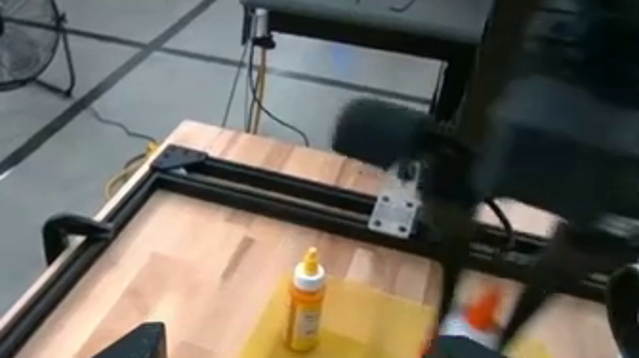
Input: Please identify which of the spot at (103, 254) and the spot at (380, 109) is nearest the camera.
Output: The spot at (380, 109)
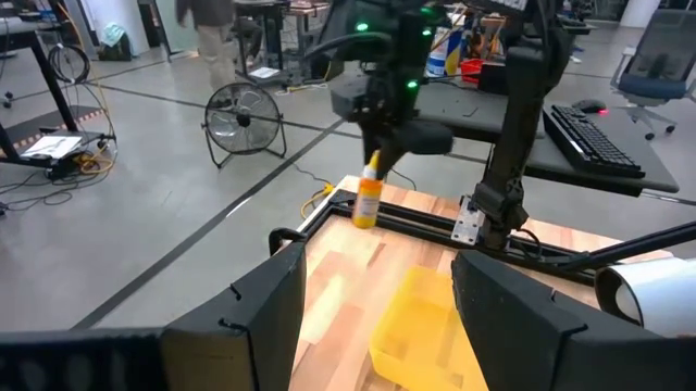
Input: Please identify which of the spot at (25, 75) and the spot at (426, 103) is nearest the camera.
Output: The spot at (426, 103)
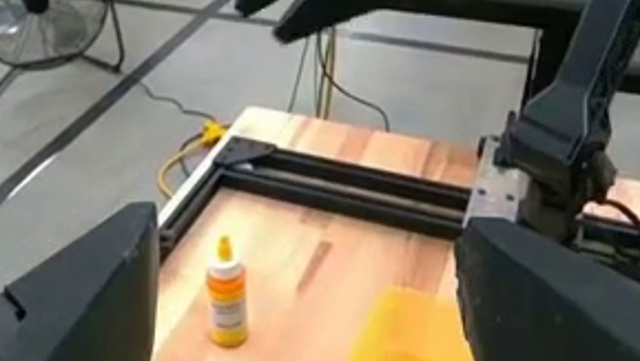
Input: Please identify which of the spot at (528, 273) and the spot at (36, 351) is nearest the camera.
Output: The spot at (36, 351)
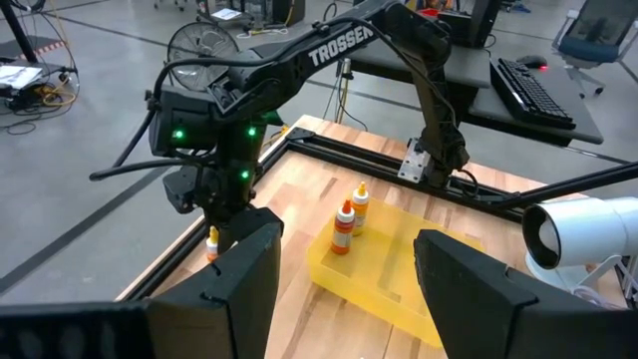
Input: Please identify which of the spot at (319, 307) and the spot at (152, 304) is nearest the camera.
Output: The spot at (152, 304)
